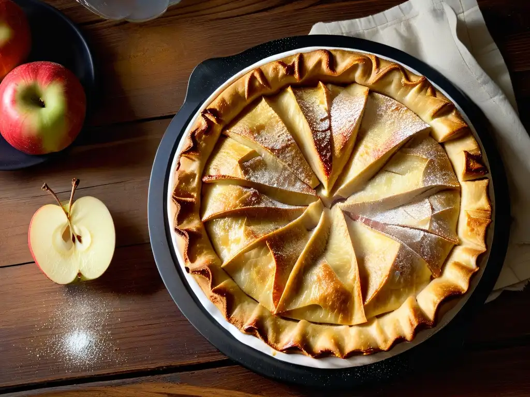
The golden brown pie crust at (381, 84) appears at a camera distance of 22.3 inches.
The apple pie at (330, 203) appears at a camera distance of 22.3 inches.
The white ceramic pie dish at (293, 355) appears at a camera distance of 21.3 inches.
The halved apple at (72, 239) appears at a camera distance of 24.3 inches.
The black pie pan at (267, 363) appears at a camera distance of 21.8 inches.
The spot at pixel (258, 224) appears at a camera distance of 21.6 inches.
